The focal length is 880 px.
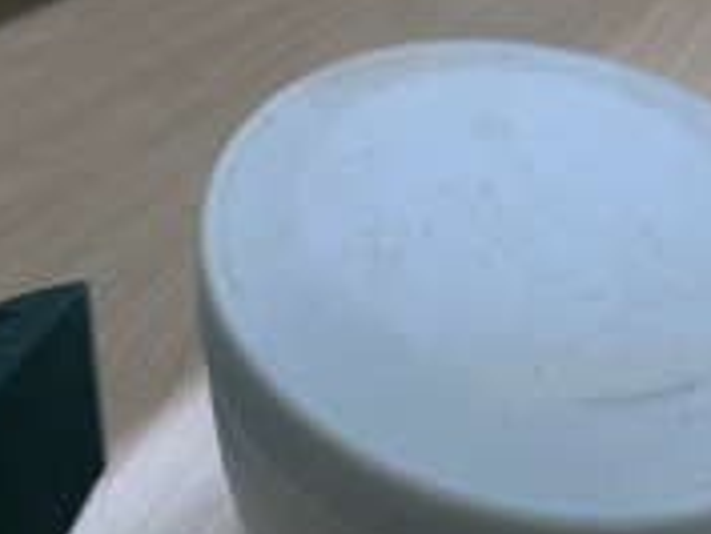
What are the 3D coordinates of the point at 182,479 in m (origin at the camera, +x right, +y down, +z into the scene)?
(-0.043, 0.053, 0.218)

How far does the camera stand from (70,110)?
1.062 ft

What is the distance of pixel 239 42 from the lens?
36.5 centimetres

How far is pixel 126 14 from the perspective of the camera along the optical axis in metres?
0.375

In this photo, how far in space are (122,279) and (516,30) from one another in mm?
215

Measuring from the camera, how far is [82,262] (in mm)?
269

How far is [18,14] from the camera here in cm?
37.1

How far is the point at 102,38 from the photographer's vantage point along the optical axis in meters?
0.362

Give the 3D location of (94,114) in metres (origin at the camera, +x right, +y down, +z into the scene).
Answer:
(-0.097, -0.057, 0.323)

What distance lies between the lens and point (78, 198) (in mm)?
290

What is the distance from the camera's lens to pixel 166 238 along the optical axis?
0.916 ft

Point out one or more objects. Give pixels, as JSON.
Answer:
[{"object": "canister", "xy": [520, 371]}]
